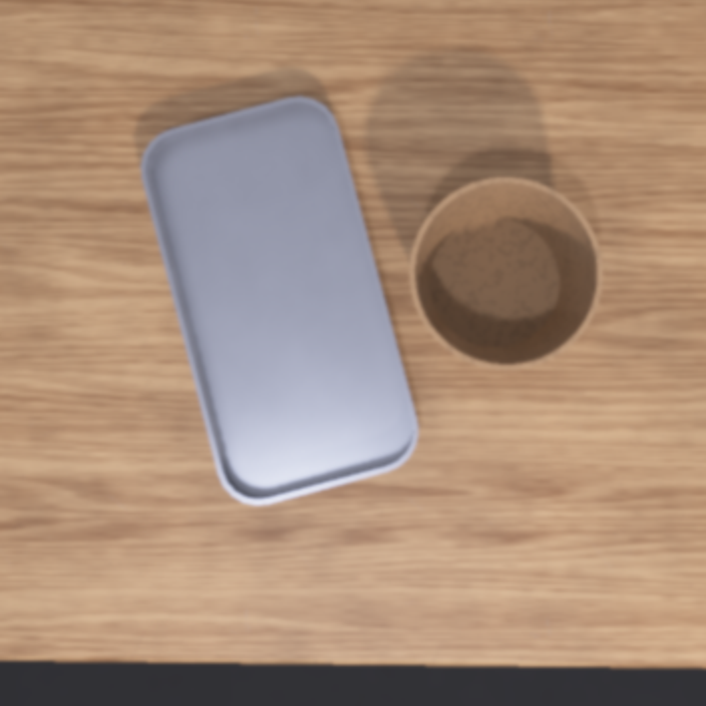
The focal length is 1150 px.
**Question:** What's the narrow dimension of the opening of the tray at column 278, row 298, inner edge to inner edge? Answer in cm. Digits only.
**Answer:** 9.7

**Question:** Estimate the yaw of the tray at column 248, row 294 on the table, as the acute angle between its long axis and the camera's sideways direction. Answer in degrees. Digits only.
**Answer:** 75

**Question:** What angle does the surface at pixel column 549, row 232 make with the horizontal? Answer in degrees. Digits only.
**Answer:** 80

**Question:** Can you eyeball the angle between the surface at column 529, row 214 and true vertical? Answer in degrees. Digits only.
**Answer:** 9

